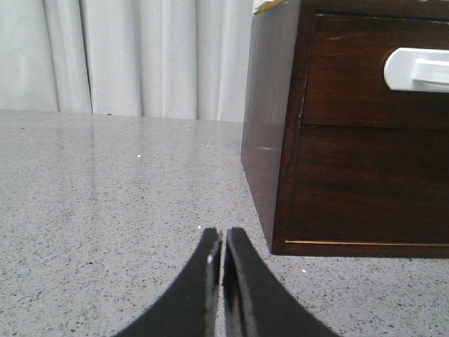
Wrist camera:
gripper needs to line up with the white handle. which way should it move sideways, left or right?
right

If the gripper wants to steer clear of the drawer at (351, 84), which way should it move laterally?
left

